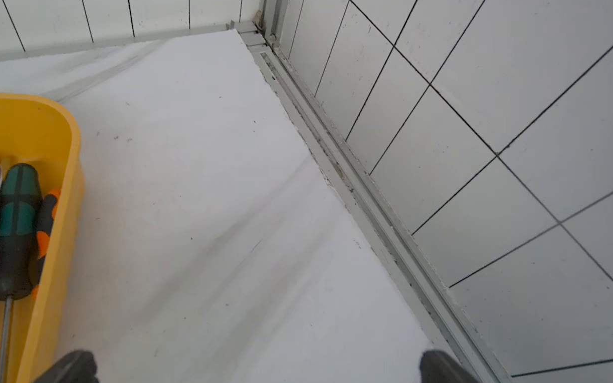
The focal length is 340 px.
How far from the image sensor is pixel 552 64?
0.827 ft

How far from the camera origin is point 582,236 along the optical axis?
270 mm

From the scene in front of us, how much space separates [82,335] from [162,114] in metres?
0.213

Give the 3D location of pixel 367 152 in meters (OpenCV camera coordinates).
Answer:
(0.069, -0.044, 0.416)

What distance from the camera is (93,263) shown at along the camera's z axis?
0.245 metres

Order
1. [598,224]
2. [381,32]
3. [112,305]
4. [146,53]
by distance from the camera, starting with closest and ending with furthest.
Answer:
[112,305]
[598,224]
[381,32]
[146,53]

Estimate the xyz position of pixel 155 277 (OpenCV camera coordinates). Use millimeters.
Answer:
(-120, 63, 254)

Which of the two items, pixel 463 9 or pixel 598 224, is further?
pixel 463 9

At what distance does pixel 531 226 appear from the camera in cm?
29.5

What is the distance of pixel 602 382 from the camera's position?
28.3cm

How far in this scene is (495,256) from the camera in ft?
1.064

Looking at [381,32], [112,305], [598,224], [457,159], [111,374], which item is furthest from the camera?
[381,32]

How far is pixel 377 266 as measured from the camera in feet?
1.050

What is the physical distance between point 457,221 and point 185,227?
0.255 metres

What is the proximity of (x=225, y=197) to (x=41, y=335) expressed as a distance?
0.174 metres

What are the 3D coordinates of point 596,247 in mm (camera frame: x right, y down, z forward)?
(196, 35, 265)

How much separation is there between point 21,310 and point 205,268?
12.9 centimetres

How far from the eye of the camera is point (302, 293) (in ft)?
0.929

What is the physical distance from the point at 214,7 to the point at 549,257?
1.464ft

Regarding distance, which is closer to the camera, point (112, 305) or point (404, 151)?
point (112, 305)

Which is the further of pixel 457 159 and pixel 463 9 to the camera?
pixel 457 159

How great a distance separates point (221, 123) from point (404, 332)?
10.05 inches

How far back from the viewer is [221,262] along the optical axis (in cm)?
27.6
